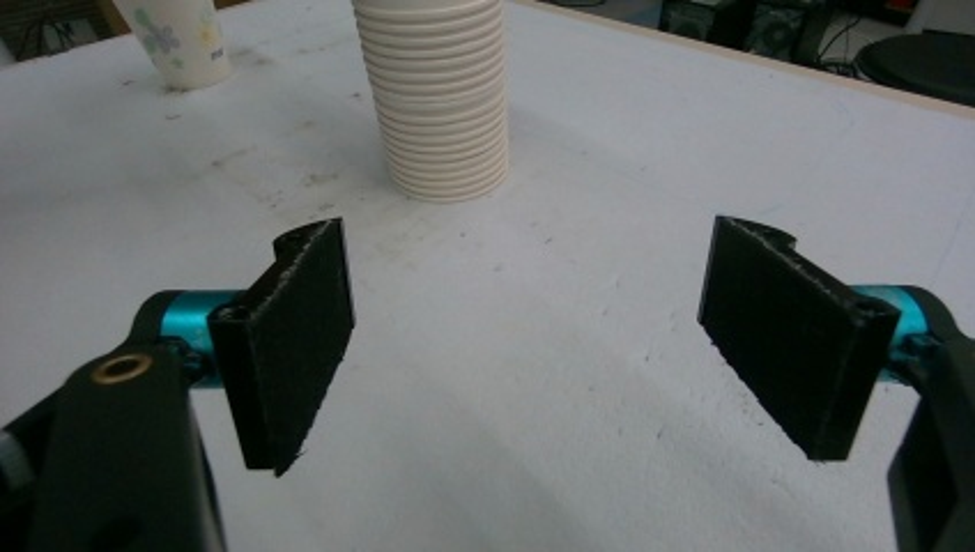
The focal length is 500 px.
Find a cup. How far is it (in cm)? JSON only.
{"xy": [173, 26], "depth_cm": 37.6}
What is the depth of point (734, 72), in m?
0.387
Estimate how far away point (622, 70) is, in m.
0.399
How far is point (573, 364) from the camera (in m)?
0.200
